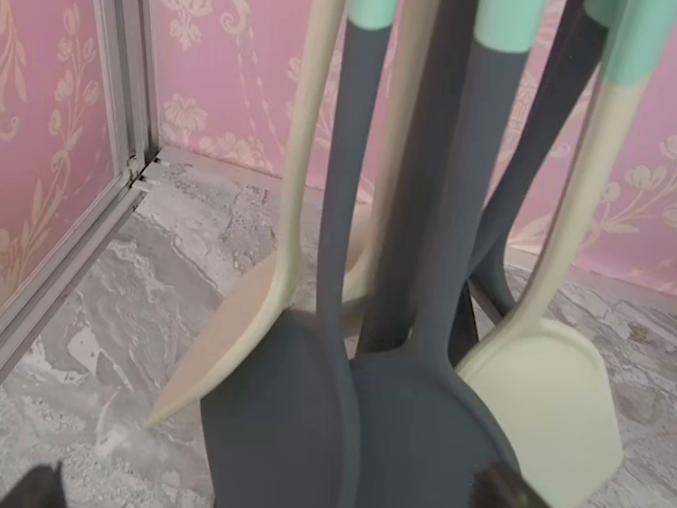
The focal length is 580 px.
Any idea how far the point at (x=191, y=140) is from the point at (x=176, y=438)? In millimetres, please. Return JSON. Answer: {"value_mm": 305}
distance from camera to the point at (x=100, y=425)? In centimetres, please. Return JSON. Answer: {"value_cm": 37.1}
